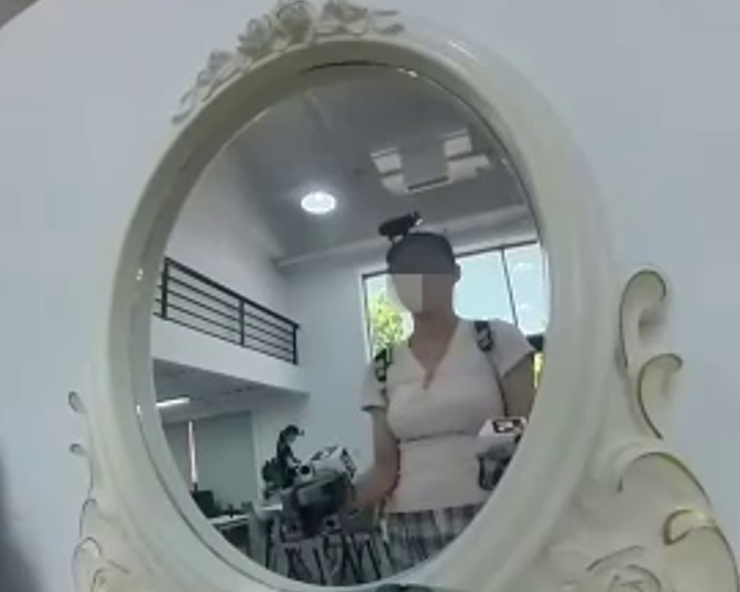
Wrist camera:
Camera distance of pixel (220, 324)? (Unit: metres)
Roughly 0.437m.
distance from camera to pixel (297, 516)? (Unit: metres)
Roughly 0.334m.
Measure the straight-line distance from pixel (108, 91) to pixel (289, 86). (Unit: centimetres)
Roughly 46.1cm.
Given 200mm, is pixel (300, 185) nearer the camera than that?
No.
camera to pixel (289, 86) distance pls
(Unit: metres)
Roughly 0.504m.
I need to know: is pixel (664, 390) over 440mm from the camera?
No.
